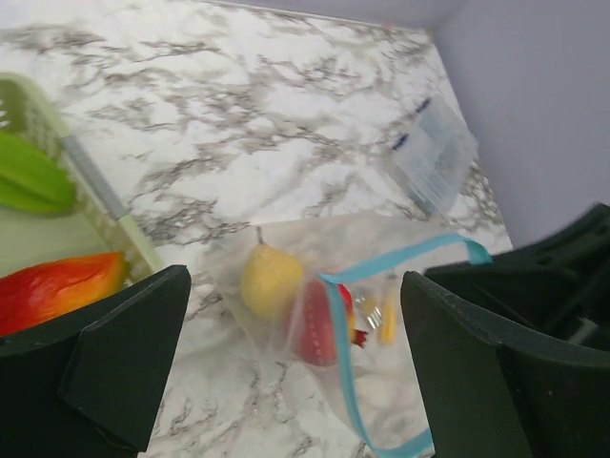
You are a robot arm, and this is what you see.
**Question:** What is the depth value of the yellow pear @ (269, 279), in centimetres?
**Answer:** Its depth is about 38.5 cm.

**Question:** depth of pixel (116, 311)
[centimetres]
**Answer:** Pixel (116, 311) sits about 9.6 cm away.

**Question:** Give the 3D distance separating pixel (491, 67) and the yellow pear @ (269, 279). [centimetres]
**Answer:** About 67.9 cm apart.

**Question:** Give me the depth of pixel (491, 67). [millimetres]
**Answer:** Estimated at 757 mm.

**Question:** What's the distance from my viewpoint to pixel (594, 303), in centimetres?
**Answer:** Close to 21.1 cm.

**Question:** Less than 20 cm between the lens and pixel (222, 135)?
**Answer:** No

